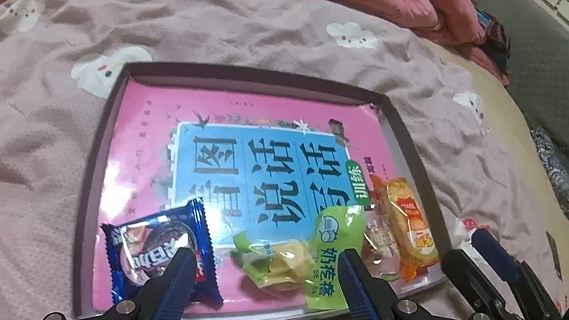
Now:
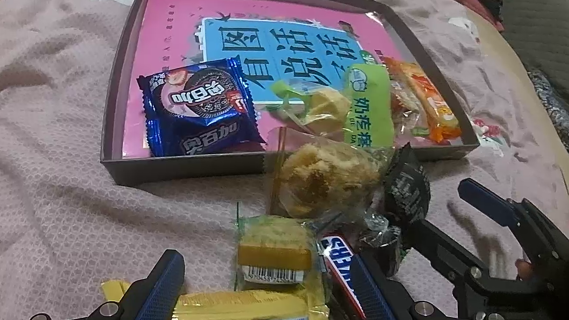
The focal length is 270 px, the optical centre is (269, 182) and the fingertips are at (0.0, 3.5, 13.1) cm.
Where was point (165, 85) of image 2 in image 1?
[124, 244]
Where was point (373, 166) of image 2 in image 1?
out of view
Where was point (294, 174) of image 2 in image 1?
out of view
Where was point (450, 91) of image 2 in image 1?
[437, 208]
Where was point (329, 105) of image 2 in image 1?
[289, 271]
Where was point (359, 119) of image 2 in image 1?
[324, 269]
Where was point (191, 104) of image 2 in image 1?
[148, 269]
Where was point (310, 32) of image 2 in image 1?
[293, 141]
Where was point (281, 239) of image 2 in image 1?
out of view
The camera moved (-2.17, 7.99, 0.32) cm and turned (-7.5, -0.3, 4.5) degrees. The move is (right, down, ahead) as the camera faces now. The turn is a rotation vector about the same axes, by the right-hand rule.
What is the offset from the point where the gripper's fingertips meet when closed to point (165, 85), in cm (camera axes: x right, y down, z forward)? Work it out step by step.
Same point in image 1: (124, 244)
Lens distortion: too large to triangulate
Estimated depth: about 13.9 cm
Right of the camera: about -5.9 cm
Down from the camera: about -5.5 cm
From the fingertips = (right, down, depth) - fingertips = (-5.9, -5.5, 13.9) - (0.0, 3.5, 13.1) = (-5.9, -9.0, 0.8) cm
Between the fingers? no
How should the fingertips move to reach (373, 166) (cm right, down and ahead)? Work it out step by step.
Same point in image 1: out of view, so can't triangulate
Estimated depth: about 13.3 cm
Right of the camera: about 5.4 cm
Down from the camera: about -0.8 cm
From the fingertips = (right, down, depth) - fingertips = (5.4, -0.8, 13.3) - (0.0, 3.5, 13.1) = (5.4, -4.3, 0.2) cm
Between the fingers? no
